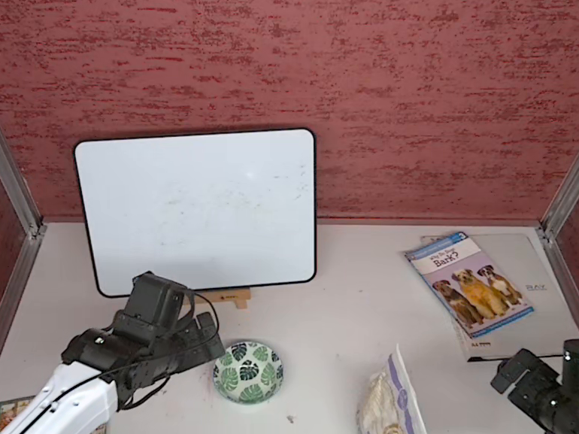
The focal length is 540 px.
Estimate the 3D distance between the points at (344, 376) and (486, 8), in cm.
67.4
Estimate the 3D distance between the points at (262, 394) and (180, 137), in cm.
46.2
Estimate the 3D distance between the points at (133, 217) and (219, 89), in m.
0.289
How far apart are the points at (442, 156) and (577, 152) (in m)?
0.275
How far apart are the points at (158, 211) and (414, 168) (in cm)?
55.5
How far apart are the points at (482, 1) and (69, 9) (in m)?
0.678
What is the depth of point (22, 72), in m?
0.990
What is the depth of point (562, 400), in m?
0.645
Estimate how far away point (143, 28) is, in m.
0.924
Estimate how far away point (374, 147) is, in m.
1.121
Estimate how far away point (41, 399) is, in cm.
51.3
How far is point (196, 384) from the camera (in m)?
0.973
